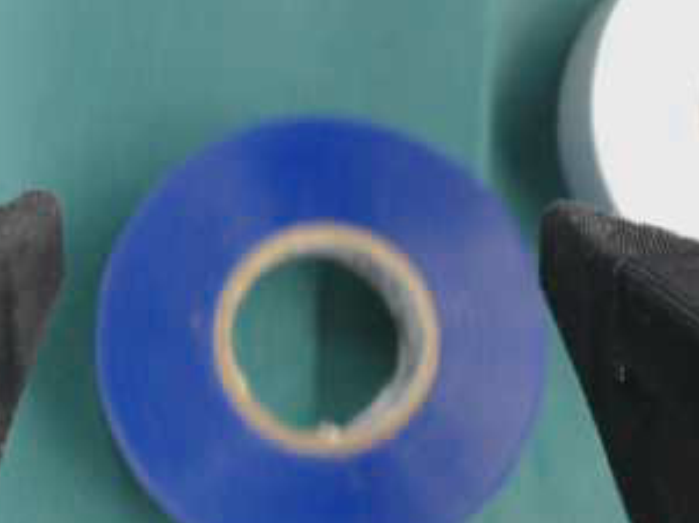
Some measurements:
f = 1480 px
How far back from the lens is the surface at [179, 168] in millimetres?

228 millimetres or so.

Measure how far the surface at [472, 147] and the surface at [119, 49] are from each other. I need it in millimetres.

Approximately 64 millimetres.

So how far away from us is the surface at [470, 456] in this picture in millimetres?

I'd estimate 232 millimetres.

What distance separates the surface at [333, 510] from the camera in millimetres?

Close to 226 millimetres.

does the surface at [635, 5] exceed 600 millimetres in distance from the camera

no

